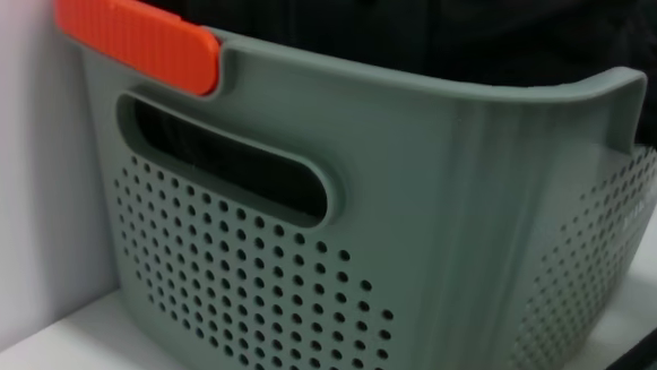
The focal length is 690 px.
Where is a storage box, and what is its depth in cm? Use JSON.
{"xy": [402, 283], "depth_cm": 26.3}
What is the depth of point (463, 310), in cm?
26.6
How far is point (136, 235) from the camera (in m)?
0.361
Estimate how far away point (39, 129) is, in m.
0.363
